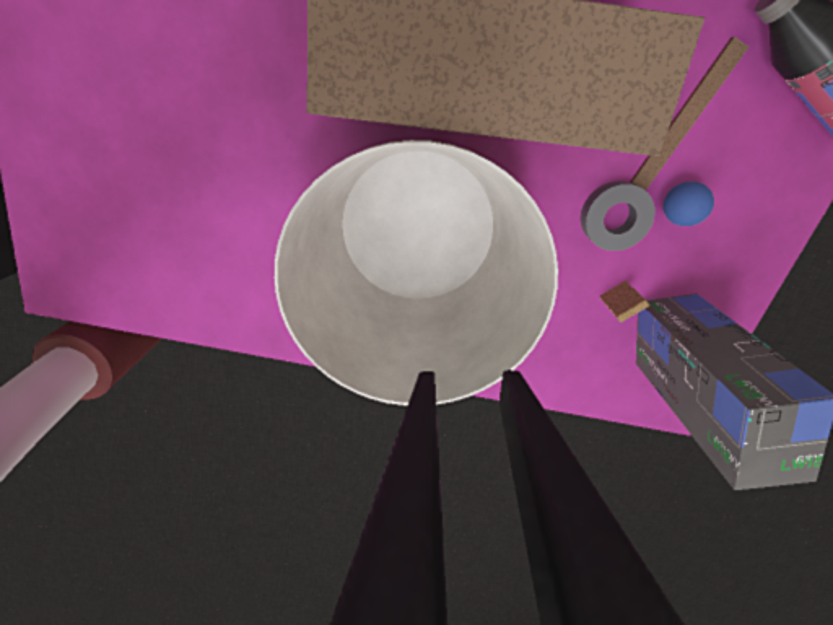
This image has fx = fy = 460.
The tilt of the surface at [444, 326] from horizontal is 81 degrees.
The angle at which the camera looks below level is 64 degrees.
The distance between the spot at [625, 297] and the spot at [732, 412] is 0.154 meters.
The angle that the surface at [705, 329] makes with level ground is 90 degrees.
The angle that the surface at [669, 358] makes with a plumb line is 0 degrees.
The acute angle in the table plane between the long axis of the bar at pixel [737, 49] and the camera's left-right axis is 63 degrees.
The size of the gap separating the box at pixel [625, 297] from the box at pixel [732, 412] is 0.024 meters.
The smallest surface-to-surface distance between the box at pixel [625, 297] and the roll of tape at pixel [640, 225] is 0.044 meters.
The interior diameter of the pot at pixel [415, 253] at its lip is 0.198 meters.
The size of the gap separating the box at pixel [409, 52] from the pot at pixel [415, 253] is 0.008 meters.
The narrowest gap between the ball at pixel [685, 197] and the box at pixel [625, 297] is 0.073 meters.
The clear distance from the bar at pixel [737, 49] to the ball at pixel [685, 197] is 0.018 meters.
